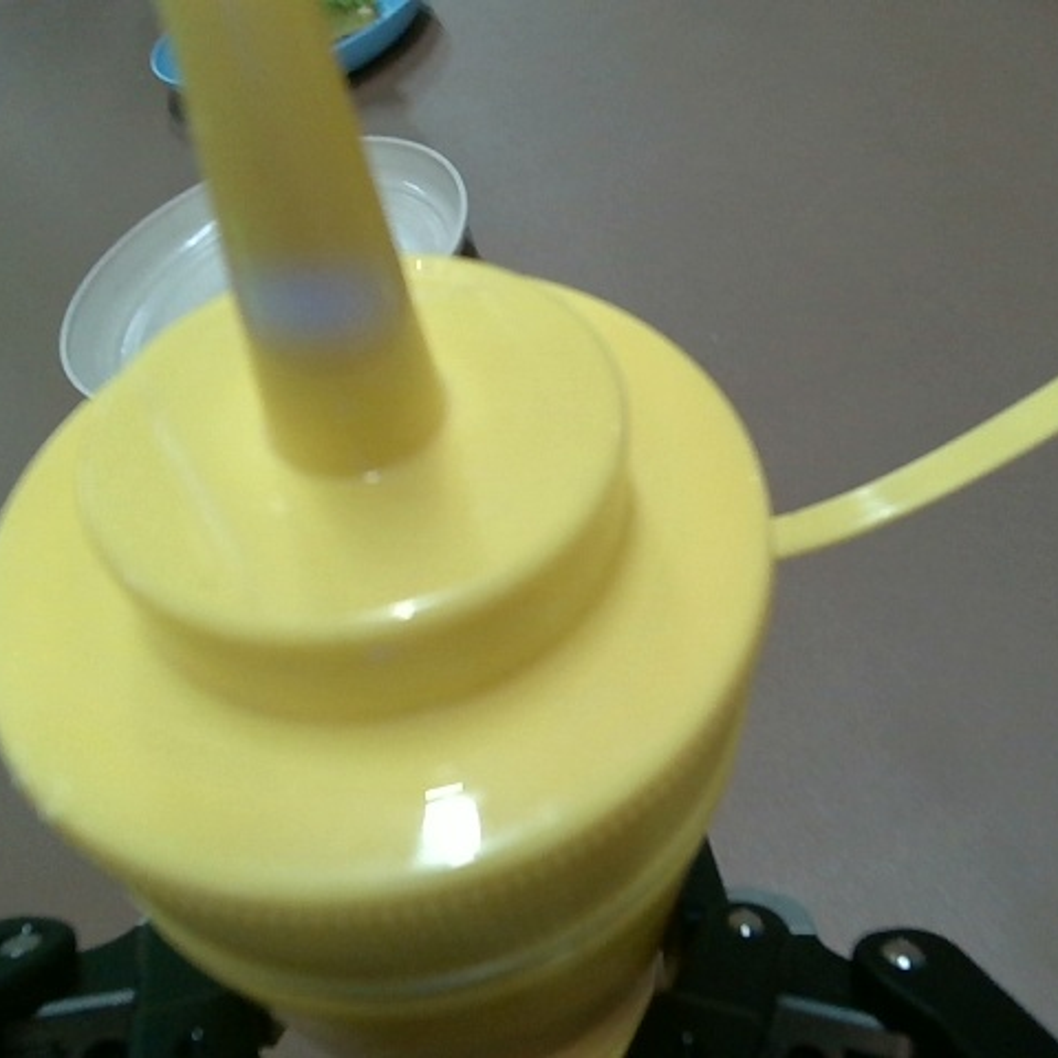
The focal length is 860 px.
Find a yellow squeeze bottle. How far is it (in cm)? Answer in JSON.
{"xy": [373, 600], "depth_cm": 6.1}
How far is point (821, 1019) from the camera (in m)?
0.10
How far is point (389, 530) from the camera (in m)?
0.06
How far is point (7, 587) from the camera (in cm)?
7.2
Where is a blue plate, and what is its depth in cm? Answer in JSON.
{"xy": [360, 49], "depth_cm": 53.2}
